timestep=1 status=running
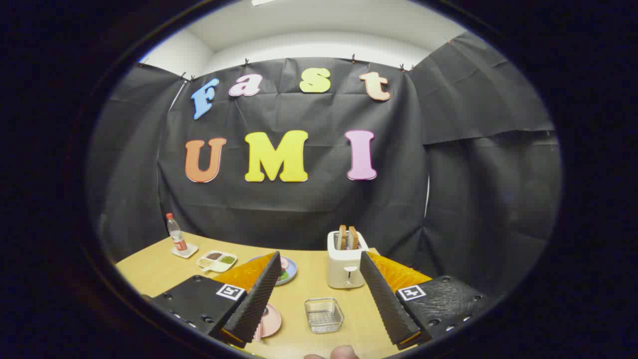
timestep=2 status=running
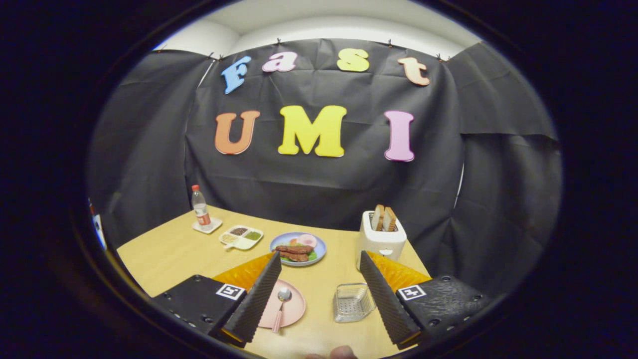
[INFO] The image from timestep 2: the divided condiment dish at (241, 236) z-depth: 53.4cm
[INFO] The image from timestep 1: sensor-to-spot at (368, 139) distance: 80.0cm
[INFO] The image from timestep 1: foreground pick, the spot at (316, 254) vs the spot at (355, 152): The spot at (316, 254)
